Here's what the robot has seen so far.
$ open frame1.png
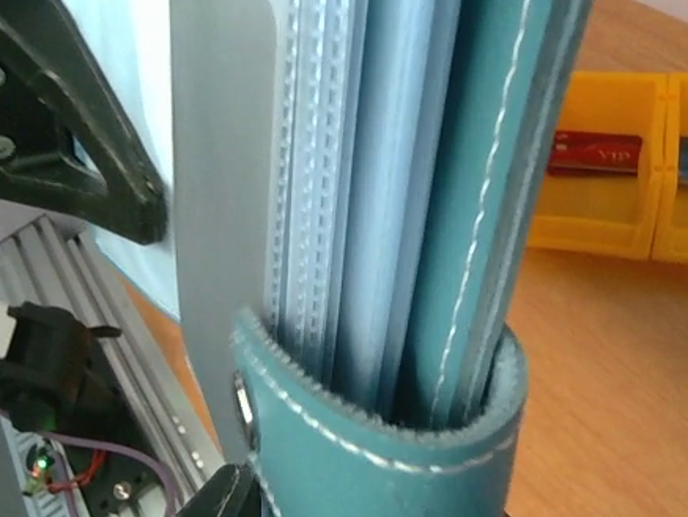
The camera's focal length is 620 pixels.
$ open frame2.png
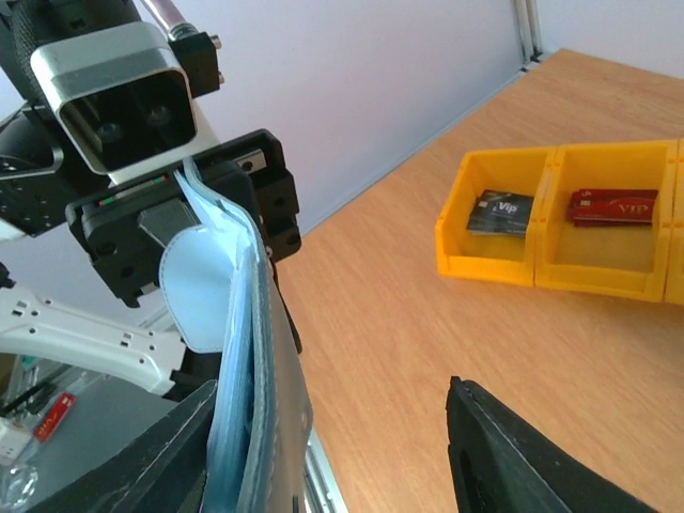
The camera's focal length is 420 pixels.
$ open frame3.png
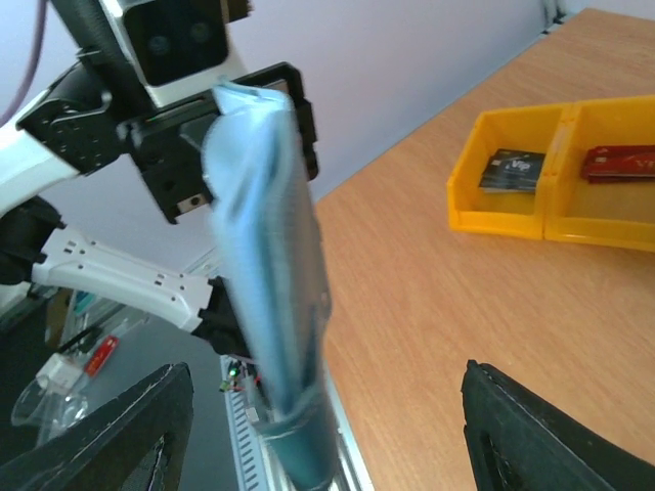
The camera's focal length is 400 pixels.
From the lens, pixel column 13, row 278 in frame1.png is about 72.9 cm away.
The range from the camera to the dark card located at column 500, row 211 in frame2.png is 56.8 cm.
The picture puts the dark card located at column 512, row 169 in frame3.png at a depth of 55.4 cm.
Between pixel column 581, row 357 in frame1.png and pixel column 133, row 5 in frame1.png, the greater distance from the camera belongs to pixel column 581, row 357 in frame1.png.
